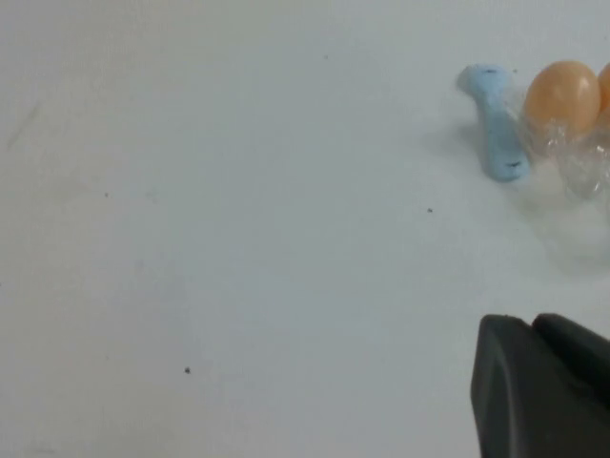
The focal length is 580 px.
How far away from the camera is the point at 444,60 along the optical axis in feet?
1.59

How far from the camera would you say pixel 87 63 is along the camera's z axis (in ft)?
1.73

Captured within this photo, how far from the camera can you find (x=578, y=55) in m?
0.47

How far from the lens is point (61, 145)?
1.393 ft

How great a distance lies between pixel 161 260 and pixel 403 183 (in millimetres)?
154

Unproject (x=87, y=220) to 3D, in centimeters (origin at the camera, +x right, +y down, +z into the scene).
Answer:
(-13.4, -0.9, 35.6)

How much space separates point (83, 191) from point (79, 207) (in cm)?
1.7

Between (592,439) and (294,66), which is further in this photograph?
(294,66)

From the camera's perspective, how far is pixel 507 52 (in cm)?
48.8

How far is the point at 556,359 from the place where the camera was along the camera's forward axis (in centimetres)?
9.4

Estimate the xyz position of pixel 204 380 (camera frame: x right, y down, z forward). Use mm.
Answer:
(-46, 65, 262)

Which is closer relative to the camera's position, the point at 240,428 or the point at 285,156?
the point at 240,428

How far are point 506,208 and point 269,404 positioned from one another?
0.18 meters

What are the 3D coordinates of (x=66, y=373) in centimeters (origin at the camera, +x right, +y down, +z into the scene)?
(-11.1, 6.4, 27.0)

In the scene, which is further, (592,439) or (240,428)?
(240,428)

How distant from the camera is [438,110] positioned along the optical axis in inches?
16.75

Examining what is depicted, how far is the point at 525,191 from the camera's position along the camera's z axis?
1.136 ft

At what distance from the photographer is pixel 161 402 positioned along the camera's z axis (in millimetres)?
255

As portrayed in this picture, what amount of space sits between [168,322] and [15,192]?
0.17 m

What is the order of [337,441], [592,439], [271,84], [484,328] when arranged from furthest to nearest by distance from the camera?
1. [271,84]
2. [337,441]
3. [484,328]
4. [592,439]

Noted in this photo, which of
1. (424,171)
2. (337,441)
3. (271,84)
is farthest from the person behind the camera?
(271,84)

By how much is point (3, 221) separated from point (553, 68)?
0.35 m

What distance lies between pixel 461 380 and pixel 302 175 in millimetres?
176
